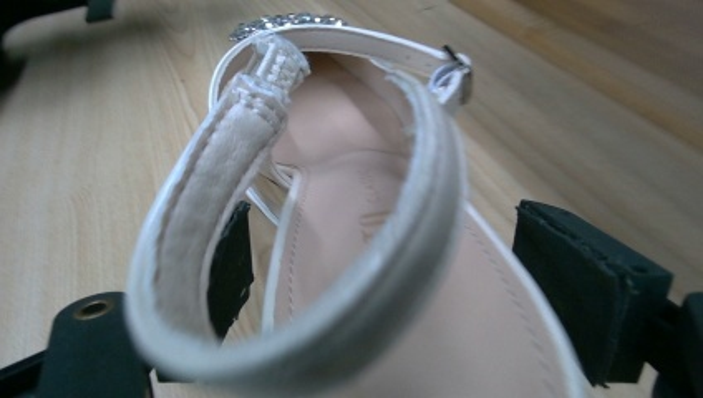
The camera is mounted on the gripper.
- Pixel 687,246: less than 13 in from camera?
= yes
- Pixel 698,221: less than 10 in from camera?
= yes
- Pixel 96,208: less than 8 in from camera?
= yes
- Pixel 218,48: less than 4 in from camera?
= no
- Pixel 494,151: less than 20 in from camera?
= yes
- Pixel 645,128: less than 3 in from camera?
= no
